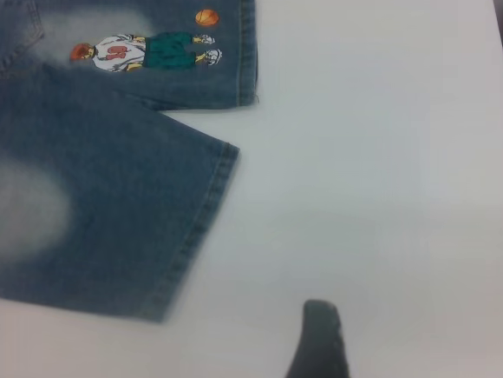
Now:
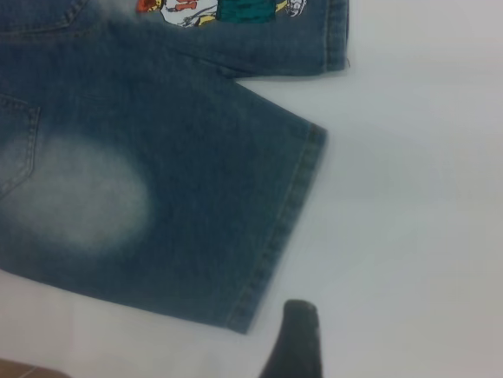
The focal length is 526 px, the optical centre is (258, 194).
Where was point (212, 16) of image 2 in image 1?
[139, 64]
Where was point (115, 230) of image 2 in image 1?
[35, 238]
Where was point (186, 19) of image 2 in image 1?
[115, 66]
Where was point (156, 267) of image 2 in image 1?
[74, 268]
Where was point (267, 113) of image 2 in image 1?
[186, 136]
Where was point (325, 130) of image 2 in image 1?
[238, 148]
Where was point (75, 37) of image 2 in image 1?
[10, 78]
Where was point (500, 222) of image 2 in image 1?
[389, 215]
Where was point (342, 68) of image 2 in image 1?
[253, 102]
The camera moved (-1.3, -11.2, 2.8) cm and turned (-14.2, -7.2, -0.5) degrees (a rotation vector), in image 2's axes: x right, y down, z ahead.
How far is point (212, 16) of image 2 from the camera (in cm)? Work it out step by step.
Same point in image 1: (139, 64)
Lens distortion: small
Without the rotation = (139, 64) rotated by (14.2, 7.2, 0.5) degrees = (201, -83)
Disparity in y = -83 - 16 = -99 px
Pixels from centre = -83 - 194 = -277 px
Depth = (focal length · move down - pixels from centre · move ahead) / disparity = (526 · (-11.2) - (-277) · 2.8) / (-99) = (-5891.2 - (-775.6)) / (-99) = -5115.6 / (-99) = 51.7 cm
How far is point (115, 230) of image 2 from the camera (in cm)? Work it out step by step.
Same point in image 1: (35, 238)
Lens distortion: small
Without the rotation = (35, 238) rotated by (14.2, 7.2, 0.5) degrees = (108, 106)
Disparity in y = 106 - 230 = -124 px
Pixels from centre = 106 - 194 = -88 px
Depth = (focal length · move down - pixels from centre · move ahead) / disparity = (526 · (-11.2) - (-88) · 2.8) / (-124) = (-5891.2 - (-246.4)) / (-124) = -5644.8 / (-124) = 45.5 cm
